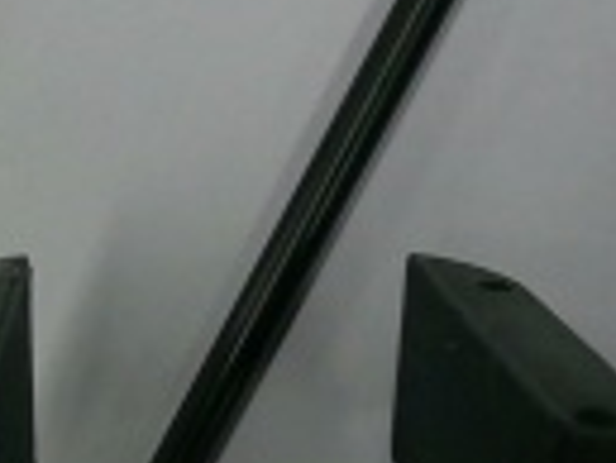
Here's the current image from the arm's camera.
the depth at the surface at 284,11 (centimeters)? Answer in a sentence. The surface at 284,11 sits 11.7 cm from the camera.
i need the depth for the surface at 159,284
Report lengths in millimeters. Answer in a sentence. Looking through the camera, the surface at 159,284 is about 117 mm away.
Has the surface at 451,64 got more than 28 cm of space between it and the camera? no
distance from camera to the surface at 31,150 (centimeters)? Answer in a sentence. Seen from the camera, the surface at 31,150 lies at a depth of 11.6 cm.
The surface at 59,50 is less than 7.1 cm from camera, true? no
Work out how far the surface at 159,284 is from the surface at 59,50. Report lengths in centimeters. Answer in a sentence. The surface at 59,50 lies at a distance from the surface at 159,284 of about 2.9 cm.
